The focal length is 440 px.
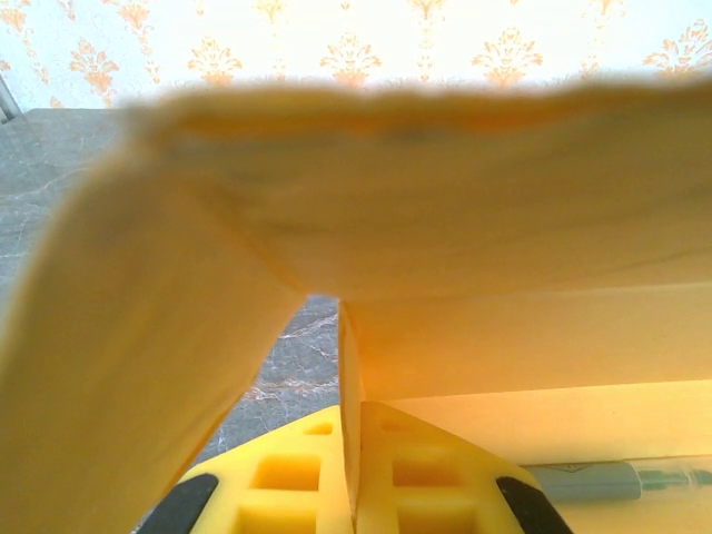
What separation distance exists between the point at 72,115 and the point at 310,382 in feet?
1.467

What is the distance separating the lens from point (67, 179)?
35.5 centimetres

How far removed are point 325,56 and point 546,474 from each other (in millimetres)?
391

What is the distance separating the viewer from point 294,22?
0.401 metres

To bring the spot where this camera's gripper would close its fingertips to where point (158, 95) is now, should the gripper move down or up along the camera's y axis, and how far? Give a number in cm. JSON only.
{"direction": "up", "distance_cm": 22.2}

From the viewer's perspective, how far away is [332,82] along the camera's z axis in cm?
42.9

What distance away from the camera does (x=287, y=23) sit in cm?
40.3

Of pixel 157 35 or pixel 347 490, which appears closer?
pixel 347 490

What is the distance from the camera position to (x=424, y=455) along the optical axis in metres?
0.071

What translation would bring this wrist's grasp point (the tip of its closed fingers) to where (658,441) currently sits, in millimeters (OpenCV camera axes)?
(110, 28, 63)

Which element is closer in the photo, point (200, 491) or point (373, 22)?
point (200, 491)

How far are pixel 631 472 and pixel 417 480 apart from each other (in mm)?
122

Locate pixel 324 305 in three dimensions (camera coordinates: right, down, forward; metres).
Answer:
(-0.014, 0.019, 0.228)

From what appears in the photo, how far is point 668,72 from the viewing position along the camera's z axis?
1.208ft

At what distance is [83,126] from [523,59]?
428 millimetres

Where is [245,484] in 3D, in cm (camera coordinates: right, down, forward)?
(-1.5, 3.1, 6.2)

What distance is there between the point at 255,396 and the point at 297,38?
349 mm

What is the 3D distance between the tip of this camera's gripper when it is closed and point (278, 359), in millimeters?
116

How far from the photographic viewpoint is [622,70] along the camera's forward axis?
14.78 inches

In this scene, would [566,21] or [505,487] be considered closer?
[505,487]

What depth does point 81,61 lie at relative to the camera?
46.5 centimetres

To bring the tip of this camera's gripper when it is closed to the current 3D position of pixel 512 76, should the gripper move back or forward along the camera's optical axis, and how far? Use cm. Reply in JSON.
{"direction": "forward", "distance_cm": 30.1}

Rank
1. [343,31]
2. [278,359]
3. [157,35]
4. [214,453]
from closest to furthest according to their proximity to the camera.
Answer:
[214,453] → [278,359] → [343,31] → [157,35]

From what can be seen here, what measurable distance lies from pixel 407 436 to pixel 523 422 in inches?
4.10

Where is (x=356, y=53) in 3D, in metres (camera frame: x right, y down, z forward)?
(0.006, -0.201, 0.408)

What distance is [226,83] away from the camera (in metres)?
0.449

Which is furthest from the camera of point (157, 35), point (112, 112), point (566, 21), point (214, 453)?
point (112, 112)
